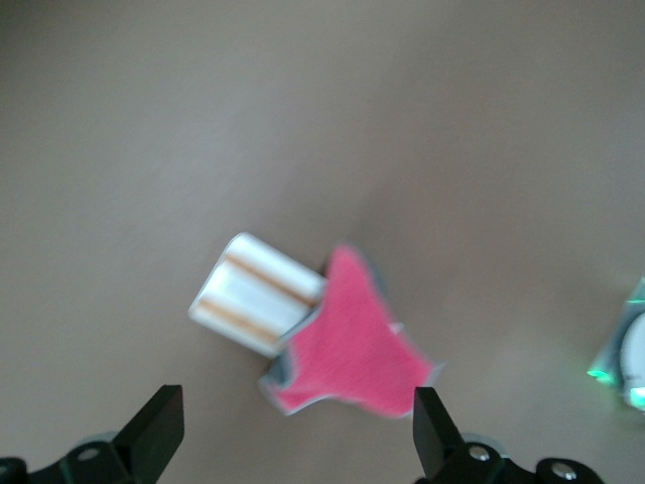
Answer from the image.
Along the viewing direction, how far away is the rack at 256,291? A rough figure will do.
Roughly 45 centimetres.
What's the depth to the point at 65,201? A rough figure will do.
It's 40 centimetres away.
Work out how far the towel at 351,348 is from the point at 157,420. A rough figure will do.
Straight line: 28 centimetres.
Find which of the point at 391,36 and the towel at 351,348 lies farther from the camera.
The point at 391,36 lies farther out.
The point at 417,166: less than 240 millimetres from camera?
Nope
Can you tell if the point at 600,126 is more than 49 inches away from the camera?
Nope
